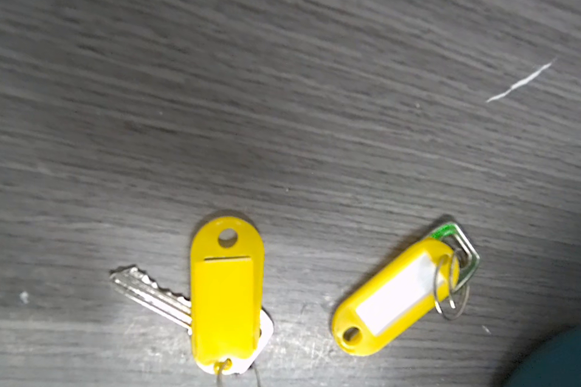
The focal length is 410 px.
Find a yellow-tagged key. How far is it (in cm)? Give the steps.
Pixel: (395, 298)
Edge pixels: (341, 347), (475, 251)
Size in the image = sqrt((475 - 341)**2 + (347 - 251)**2) = 165 px
Physical size ~ 5.6 cm
Distance from the camera = focal length * physical size / size in the image = 410 * 5.6 / 165 = 13.9 cm
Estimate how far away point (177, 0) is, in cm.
9.7
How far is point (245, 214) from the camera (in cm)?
12.0
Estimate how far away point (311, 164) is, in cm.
12.0
